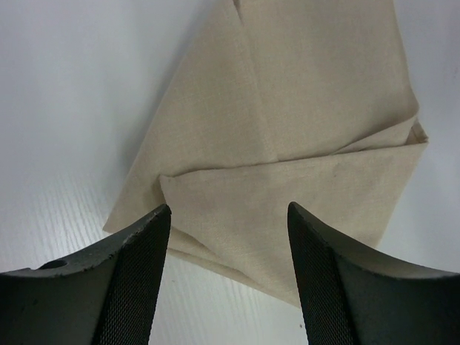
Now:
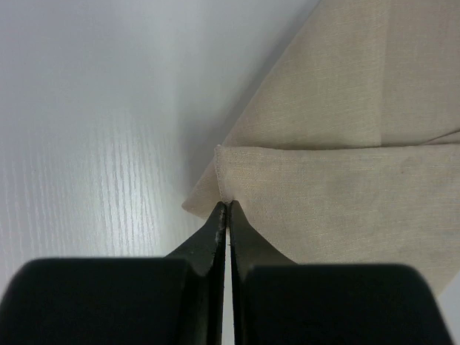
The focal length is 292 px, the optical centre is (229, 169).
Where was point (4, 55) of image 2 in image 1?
out of view
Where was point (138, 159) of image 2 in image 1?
[58, 196]
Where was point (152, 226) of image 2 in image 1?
hidden
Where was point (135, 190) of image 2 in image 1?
[59, 226]
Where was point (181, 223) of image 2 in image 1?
hidden
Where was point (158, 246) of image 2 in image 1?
hidden
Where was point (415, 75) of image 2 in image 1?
[287, 84]
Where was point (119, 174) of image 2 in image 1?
[41, 214]
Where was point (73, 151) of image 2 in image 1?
out of view
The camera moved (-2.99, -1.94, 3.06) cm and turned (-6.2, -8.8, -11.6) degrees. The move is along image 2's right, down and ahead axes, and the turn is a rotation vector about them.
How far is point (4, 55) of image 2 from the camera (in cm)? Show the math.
Same point in image 1: out of view, so can't triangulate
Depth by eye ≈ 17.7 cm
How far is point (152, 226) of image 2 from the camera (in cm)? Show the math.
Same point in image 1: hidden, so can't triangulate
Depth by eye ≈ 20.8 cm
